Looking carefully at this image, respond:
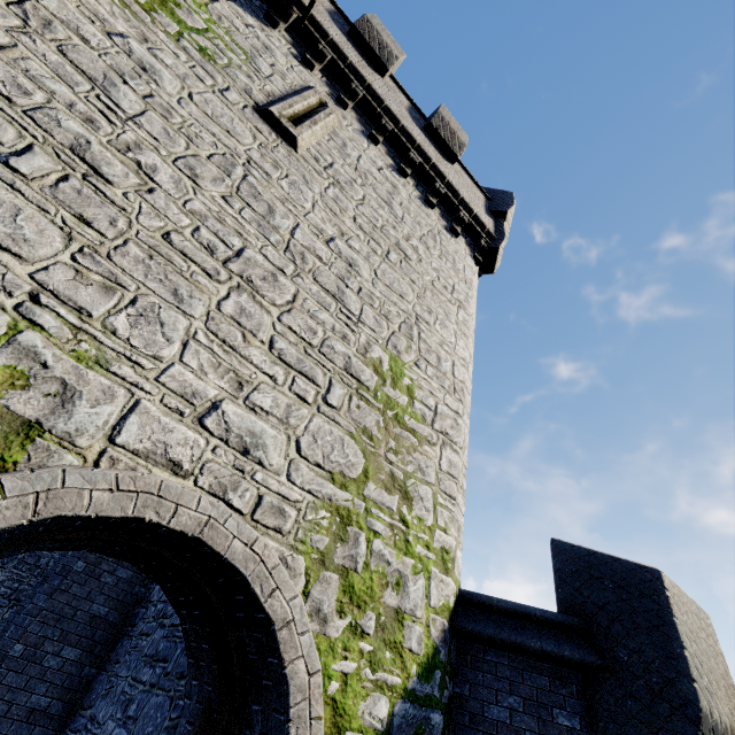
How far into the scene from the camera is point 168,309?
346 centimetres

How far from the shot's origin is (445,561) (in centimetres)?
446

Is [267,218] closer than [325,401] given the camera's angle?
No

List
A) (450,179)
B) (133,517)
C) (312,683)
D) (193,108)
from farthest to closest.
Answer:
(450,179) → (193,108) → (312,683) → (133,517)

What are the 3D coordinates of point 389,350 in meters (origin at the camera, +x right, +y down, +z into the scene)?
(0.34, -0.25, 5.57)

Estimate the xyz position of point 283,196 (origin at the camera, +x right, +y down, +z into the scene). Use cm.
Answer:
(-125, -252, 542)

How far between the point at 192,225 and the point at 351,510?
356 centimetres

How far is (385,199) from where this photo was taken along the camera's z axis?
780 cm

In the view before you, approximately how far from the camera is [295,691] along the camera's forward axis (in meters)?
2.71

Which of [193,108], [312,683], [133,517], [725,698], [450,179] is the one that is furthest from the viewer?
[450,179]

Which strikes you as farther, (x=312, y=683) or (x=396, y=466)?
(x=396, y=466)

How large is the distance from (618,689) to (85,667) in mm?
9443

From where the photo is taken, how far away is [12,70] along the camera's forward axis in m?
3.44

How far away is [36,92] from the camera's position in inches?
138

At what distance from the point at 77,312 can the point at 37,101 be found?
229 centimetres

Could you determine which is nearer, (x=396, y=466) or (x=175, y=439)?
(x=175, y=439)

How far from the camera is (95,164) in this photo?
3.60 meters

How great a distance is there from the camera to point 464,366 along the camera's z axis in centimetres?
696

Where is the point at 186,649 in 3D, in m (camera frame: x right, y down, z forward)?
(-1.99, 3.10, 4.04)

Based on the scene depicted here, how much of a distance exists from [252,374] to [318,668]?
102 inches

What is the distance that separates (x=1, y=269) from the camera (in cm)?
272

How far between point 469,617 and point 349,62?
11.2m

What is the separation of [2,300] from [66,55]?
317 centimetres
